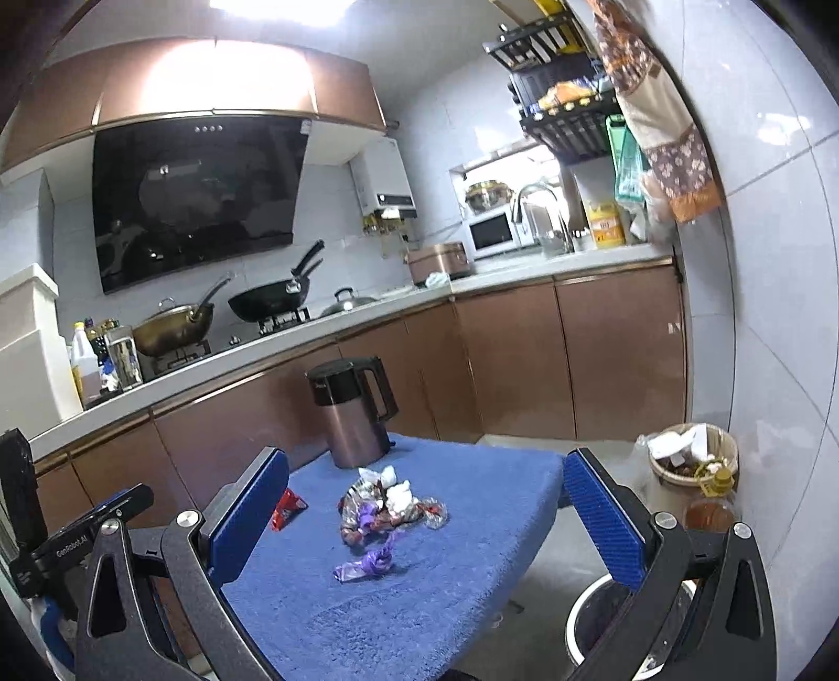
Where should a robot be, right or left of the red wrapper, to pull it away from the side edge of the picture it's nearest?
right
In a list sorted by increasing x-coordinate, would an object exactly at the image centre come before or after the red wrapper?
after
